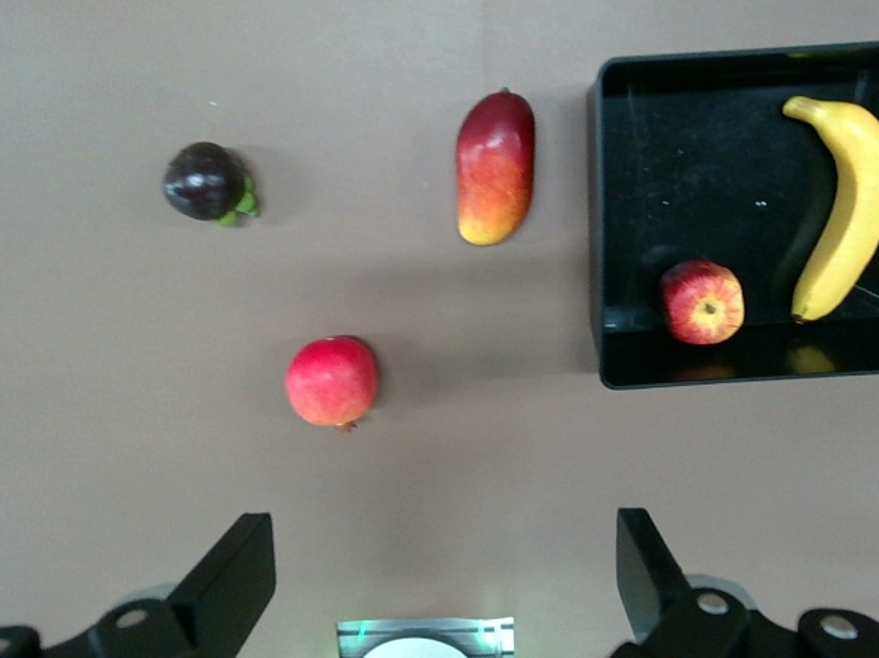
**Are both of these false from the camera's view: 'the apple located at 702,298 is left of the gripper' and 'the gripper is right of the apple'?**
yes

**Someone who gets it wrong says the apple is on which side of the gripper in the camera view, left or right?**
left

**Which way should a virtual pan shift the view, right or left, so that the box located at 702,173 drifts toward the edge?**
left

